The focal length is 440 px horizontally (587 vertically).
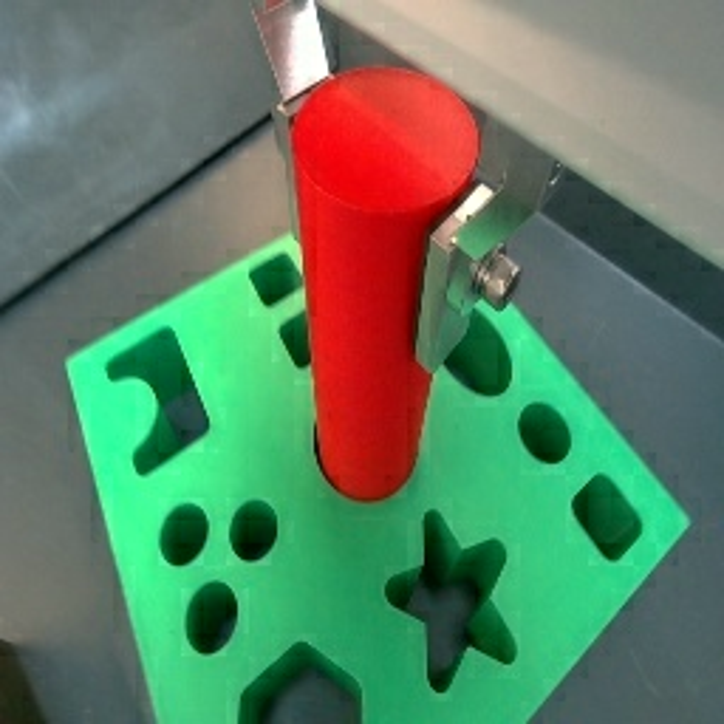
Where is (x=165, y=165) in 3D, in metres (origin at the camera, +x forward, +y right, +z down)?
(0.361, -0.155, -0.121)

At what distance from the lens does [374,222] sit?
103 millimetres

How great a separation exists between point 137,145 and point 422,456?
0.971 feet

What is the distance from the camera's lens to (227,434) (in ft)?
0.721

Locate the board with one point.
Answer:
(168, 397)

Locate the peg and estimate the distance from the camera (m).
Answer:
(380, 284), 0.116 m

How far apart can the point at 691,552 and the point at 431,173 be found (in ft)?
0.828

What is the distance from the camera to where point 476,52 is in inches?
3.01

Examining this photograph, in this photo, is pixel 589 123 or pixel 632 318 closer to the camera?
pixel 589 123

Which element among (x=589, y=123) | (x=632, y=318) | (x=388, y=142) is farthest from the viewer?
(x=632, y=318)

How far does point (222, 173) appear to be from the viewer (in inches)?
14.90

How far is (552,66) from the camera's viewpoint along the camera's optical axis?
0.068 meters

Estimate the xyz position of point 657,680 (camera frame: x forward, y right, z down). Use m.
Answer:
(0.221, 0.153, 0.121)

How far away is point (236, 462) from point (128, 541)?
0.173 ft

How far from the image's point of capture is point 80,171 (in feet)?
1.080

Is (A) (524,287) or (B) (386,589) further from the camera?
(A) (524,287)

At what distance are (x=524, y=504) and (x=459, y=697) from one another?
71mm

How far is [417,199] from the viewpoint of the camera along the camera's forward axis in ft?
0.335

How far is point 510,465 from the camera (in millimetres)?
216
